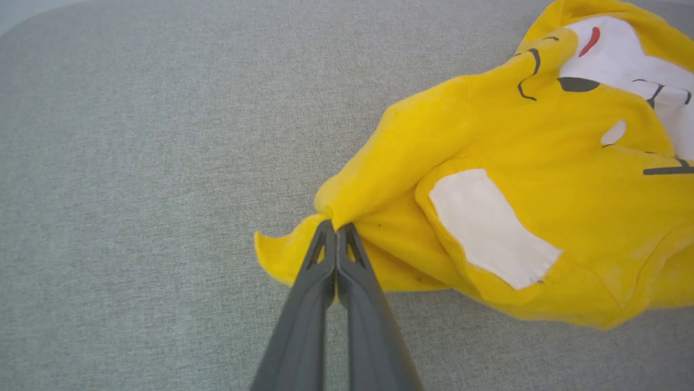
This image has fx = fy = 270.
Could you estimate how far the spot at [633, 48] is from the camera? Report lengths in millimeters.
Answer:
About 201 mm.
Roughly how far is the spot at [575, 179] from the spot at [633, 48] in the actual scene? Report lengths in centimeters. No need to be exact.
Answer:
About 15 cm.
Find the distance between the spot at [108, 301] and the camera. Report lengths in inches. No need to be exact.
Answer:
About 5 in.
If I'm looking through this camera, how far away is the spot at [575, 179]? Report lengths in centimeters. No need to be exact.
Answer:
About 16 cm.
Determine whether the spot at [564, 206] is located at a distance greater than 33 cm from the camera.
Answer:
Nope.
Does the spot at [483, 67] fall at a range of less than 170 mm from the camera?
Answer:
Nope.
